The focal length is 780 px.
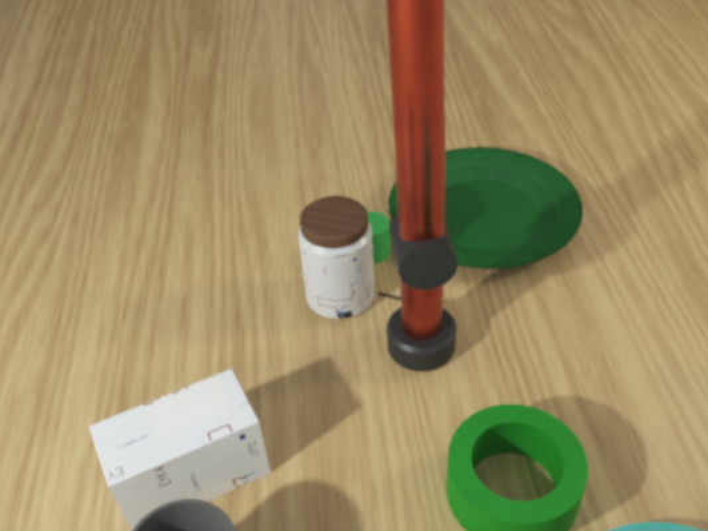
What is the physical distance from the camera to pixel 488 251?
89.1cm

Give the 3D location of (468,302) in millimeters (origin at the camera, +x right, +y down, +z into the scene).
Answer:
(124, 40, 844)

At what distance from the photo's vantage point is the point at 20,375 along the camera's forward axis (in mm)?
800

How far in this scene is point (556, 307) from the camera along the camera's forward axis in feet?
2.728

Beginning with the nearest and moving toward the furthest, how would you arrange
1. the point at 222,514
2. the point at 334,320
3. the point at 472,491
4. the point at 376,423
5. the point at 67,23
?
the point at 222,514 → the point at 472,491 → the point at 376,423 → the point at 334,320 → the point at 67,23

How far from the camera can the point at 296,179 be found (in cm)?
101.9

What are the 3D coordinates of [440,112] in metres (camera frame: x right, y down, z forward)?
(0.066, -0.116, 0.595)

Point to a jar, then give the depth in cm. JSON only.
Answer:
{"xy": [336, 256], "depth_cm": 76.7}

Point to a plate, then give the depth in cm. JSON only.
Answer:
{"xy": [504, 207], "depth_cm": 95.1}

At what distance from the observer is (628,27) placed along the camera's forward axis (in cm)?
127.3

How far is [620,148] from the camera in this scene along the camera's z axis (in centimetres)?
103.3

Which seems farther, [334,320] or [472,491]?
[334,320]

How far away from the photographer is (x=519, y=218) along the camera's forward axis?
0.935 m

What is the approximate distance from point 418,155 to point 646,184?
48.2 centimetres

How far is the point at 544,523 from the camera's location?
0.605 metres

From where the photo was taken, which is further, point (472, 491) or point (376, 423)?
point (376, 423)

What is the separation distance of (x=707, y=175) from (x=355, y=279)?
499 mm

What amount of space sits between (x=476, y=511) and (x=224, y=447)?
0.697 ft

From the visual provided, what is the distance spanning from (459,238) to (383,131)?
248 millimetres
